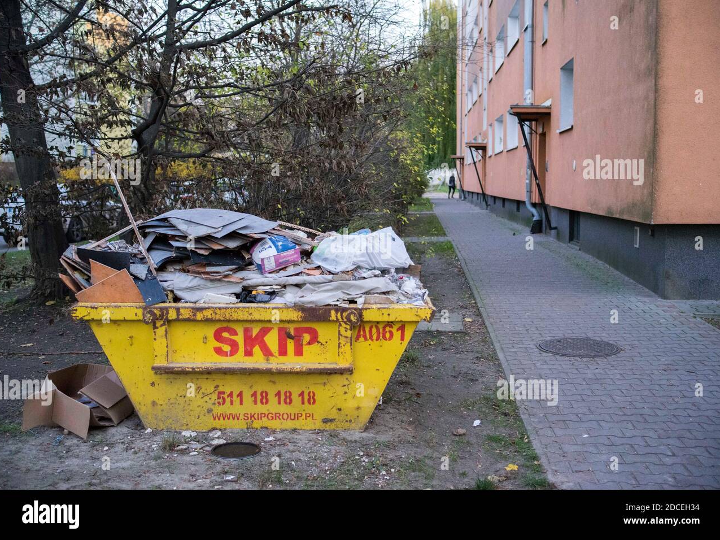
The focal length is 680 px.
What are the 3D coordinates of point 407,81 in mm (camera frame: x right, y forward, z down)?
(727, 10390, -2896)

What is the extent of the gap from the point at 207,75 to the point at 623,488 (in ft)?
20.6

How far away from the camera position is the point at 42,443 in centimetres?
467

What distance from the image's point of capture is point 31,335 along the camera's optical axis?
809 cm

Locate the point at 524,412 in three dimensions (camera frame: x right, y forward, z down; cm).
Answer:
(130, 533, 112)

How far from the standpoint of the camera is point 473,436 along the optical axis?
499 centimetres

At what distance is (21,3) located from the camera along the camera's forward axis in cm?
890

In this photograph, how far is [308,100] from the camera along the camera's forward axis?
7.66 meters

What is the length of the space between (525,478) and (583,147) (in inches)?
376

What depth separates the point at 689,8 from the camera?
8370 mm

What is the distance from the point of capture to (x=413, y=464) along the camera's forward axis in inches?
173

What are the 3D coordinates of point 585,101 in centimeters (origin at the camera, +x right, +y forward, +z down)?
(410, 1229, -306)

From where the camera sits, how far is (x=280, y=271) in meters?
5.05

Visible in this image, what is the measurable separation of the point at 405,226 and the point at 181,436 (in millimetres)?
15930

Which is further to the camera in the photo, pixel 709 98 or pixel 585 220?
pixel 585 220

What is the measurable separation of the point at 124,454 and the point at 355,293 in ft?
6.14

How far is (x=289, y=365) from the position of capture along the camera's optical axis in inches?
184

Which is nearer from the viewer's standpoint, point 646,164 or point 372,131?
point 646,164

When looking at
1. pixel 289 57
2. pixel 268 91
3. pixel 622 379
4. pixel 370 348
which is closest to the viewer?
pixel 370 348

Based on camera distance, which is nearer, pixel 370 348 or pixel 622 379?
pixel 370 348

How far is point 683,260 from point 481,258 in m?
5.11

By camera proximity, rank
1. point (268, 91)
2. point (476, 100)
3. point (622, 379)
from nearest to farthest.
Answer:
point (622, 379)
point (268, 91)
point (476, 100)

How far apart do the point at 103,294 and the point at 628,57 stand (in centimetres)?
818
